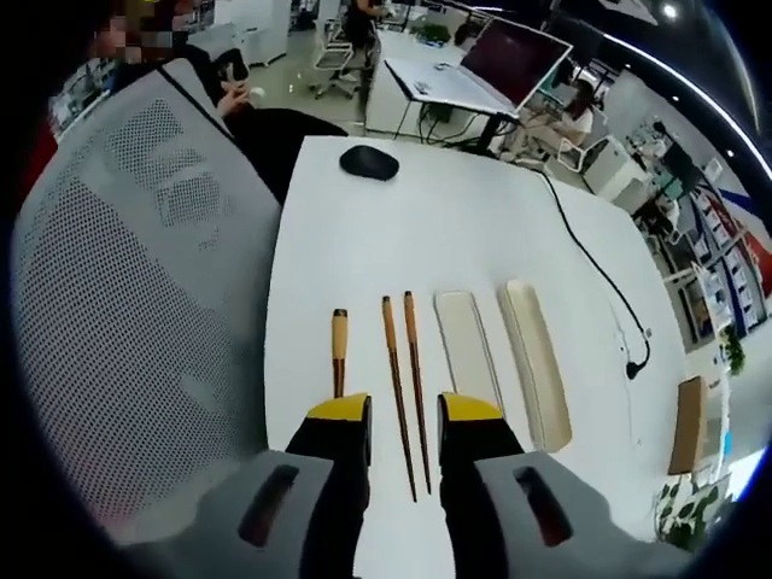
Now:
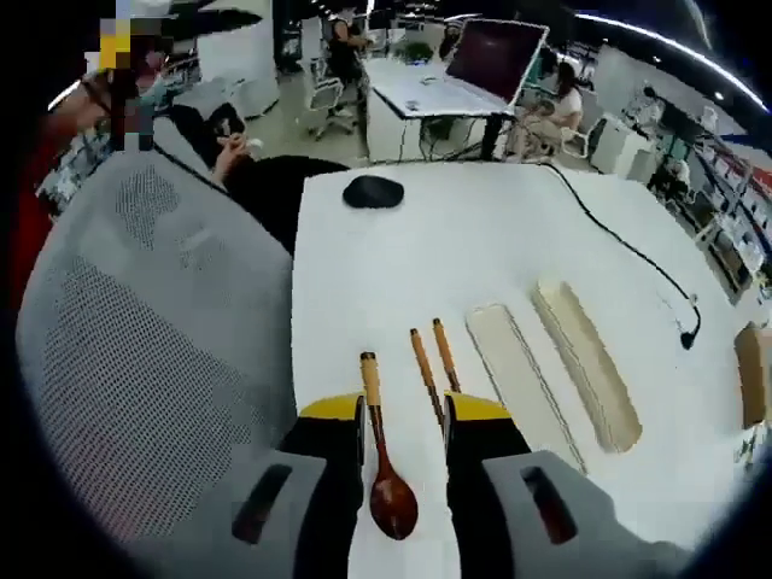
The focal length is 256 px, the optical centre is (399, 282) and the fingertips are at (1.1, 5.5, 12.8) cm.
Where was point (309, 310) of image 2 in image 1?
[290, 261]
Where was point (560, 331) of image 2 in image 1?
[516, 327]
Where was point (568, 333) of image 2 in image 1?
[524, 331]
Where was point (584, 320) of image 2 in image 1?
[540, 322]
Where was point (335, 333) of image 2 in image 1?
[313, 288]
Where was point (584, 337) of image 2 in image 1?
[537, 337]
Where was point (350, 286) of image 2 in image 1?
[333, 246]
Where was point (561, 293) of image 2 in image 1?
[525, 294]
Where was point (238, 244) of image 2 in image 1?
[230, 185]
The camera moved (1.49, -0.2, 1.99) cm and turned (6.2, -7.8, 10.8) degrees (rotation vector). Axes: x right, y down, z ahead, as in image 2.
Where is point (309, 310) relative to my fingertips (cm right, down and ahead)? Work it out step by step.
Match in image 1: (290, 261)
Lens distortion: too large to triangulate
Depth by eye: about 28.7 cm
Right of the camera: about -10.6 cm
Down from the camera: about 3.3 cm
From the fingertips = (right, down, depth) - fingertips = (-10.6, 3.3, 28.7) - (1.1, 5.5, 12.8) = (-11.7, -2.2, 15.9) cm
Would the fingertips close on that exact spot? no
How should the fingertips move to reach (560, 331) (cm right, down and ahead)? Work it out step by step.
Match in image 1: (516, 327)
Lens distortion: too large to triangulate
Depth by eye: about 25.6 cm
Right of the camera: about 19.0 cm
Down from the camera: about 5.8 cm
From the fingertips = (right, down, depth) - fingertips = (19.0, 5.8, 25.6) - (1.1, 5.5, 12.8) = (17.9, 0.3, 12.8) cm
Would the fingertips close on that exact spot? no
